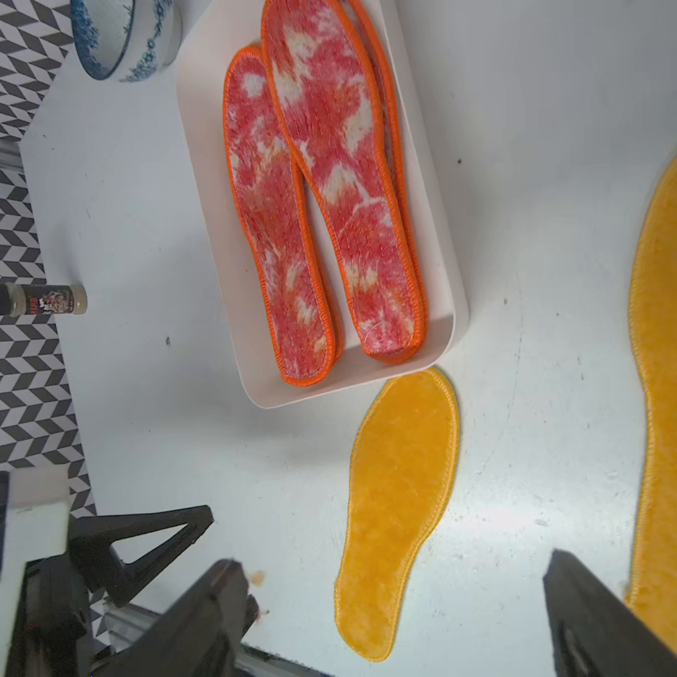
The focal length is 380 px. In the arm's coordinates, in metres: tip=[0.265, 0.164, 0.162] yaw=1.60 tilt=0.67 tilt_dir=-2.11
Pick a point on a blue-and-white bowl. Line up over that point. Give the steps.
Blue-and-white bowl: at (149, 52)
Where the gripper would land: (513, 418)
Error right in the picture ≈ -0.324 m
Error up in the picture ≈ 0.273 m
Picture right, in the arm's axes = (cos(yaw), sin(yaw)) = (cos(1.60), sin(1.60)) = (-0.029, 1.000)
Picture up, in the arm's axes = (-sin(yaw), cos(yaw)) = (-1.000, -0.029)
Move = error right · picture right + error up · picture up = -0.324 · (-0.029, 1.000) + 0.273 · (-1.000, -0.029) = (-0.264, -0.332) m
Goal = tip + move = (0.265, 0.164) + (-0.264, -0.332) = (0.001, -0.168) m
Length of the move = √((-0.264)² + (-0.332)²) = 0.424 m
Lined up to begin with (within 0.02 m)? 0.424 ≥ 0.02, so no
